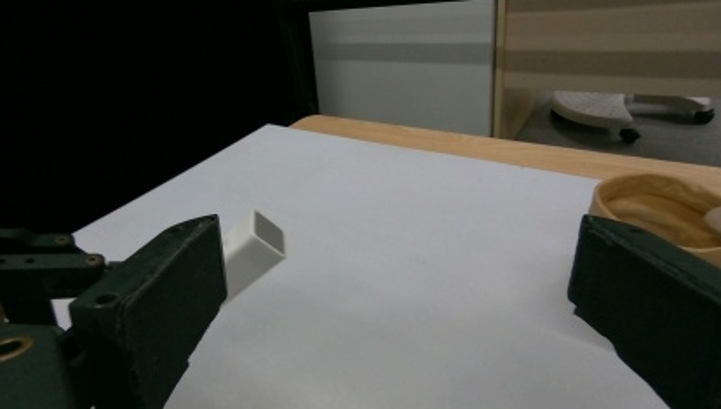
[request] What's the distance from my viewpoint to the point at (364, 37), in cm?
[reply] 159.6 centimetres
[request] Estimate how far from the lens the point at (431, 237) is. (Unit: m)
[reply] 0.334 metres
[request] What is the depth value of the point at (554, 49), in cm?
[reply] 125.9 centimetres
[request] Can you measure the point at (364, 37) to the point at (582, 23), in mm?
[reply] 811 millimetres
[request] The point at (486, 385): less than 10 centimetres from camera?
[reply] No
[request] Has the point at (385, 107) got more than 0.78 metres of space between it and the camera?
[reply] Yes
